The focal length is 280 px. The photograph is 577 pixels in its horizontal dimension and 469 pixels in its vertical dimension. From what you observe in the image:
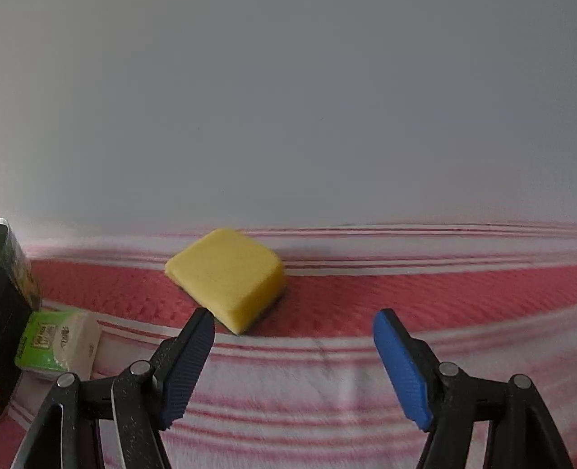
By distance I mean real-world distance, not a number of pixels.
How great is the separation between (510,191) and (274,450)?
278mm

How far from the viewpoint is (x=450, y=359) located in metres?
0.130

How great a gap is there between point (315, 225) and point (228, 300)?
12.2 centimetres

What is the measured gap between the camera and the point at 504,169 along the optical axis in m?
0.191

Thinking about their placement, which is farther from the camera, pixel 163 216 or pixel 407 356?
pixel 163 216

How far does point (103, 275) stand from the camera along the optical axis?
19.9 cm

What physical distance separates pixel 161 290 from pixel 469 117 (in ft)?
0.867

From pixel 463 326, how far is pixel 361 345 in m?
0.070

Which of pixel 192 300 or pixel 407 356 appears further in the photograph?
pixel 192 300

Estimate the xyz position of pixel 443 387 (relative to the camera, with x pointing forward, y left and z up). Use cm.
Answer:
(6.5, -4.6, -4.5)

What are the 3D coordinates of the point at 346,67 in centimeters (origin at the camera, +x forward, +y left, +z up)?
(15.9, -3.8, 11.0)

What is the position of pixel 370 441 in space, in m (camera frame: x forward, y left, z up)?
(0.103, -0.039, -0.098)

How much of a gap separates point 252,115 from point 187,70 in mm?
59

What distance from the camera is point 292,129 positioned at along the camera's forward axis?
0.191 metres

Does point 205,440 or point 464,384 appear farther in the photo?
point 205,440

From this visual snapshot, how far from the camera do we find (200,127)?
0.191 meters

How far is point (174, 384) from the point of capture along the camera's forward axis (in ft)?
0.236

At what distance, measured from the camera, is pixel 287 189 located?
0.223 meters

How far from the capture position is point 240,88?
0.565 ft

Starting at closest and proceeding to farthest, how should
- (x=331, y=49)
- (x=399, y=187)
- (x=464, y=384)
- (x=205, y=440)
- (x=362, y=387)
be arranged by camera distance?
(x=464, y=384), (x=205, y=440), (x=362, y=387), (x=331, y=49), (x=399, y=187)

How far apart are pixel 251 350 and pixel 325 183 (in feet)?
0.445

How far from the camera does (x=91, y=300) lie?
0.579ft

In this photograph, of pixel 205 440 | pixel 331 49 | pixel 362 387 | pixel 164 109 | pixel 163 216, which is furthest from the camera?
pixel 163 216
